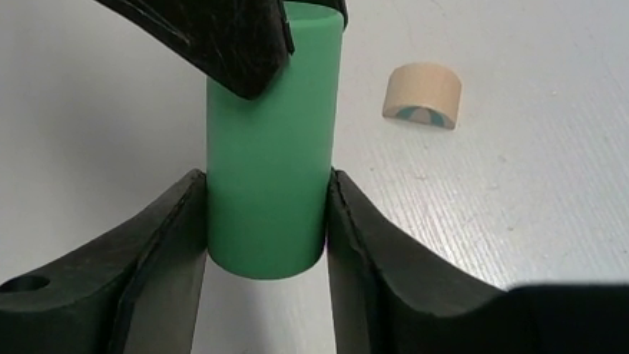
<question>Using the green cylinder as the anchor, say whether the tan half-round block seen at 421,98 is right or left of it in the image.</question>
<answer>right</answer>
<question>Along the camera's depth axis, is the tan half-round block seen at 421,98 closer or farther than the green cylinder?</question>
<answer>farther</answer>
